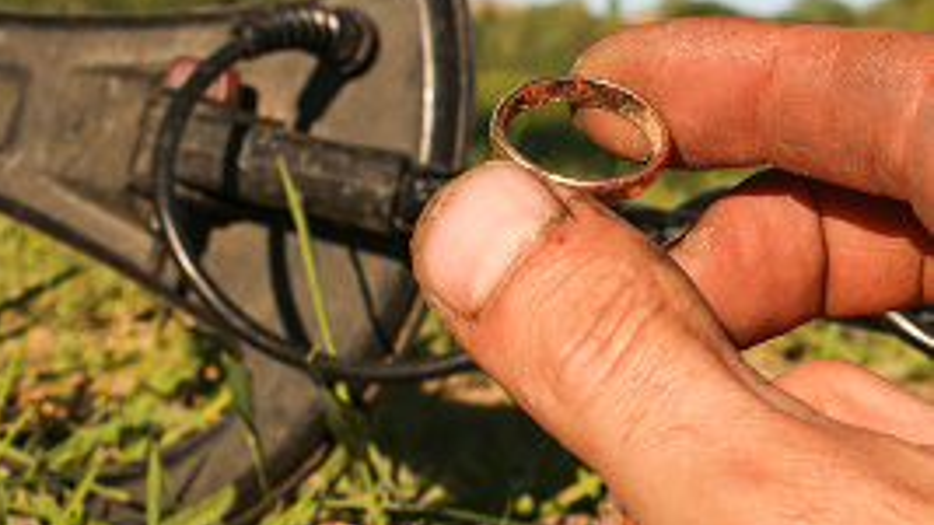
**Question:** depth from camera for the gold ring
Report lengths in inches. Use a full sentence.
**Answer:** The distance from the camera to the gold ring is 10.0 in.

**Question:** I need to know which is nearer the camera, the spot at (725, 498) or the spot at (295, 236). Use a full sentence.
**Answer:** Of the spot at (725, 498) and the spot at (295, 236), nearest the camera position is the spot at (725, 498).

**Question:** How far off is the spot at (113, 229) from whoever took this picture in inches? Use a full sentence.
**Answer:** Measured from the camera, the spot at (113, 229) is 14.1 in away.

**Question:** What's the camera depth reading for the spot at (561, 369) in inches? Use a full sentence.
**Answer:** From the lens, the spot at (561, 369) is about 8.3 in away.

